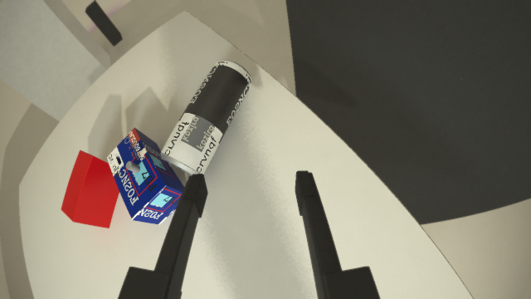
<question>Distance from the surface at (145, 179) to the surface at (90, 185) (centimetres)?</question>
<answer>9.5 centimetres.</answer>
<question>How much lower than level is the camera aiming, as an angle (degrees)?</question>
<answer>66 degrees.</answer>
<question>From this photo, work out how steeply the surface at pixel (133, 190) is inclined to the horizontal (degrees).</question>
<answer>0 degrees.</answer>
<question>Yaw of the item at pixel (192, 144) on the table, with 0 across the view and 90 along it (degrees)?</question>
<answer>66 degrees.</answer>
